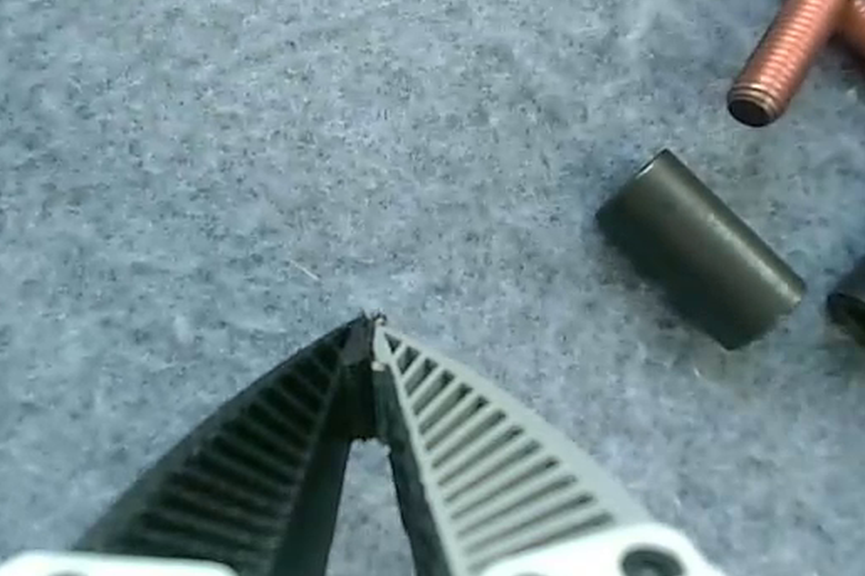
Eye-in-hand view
Prompt: How wide should I open the fingers to get around the black sleeves?
A) 1.3 inches B) 0.6 inches
Response: B)

Prompt: Camera distance of the black sleeves?
A) 2.8 inches B) 15.9 inches C) 5.0 inches D) 8.9 inches
Response: C)

Prompt: Measure longest side of the black sleeves.
A) 1.3 inches B) 0.8 inches C) 0.5 inches D) 2.0 inches
Response: A)

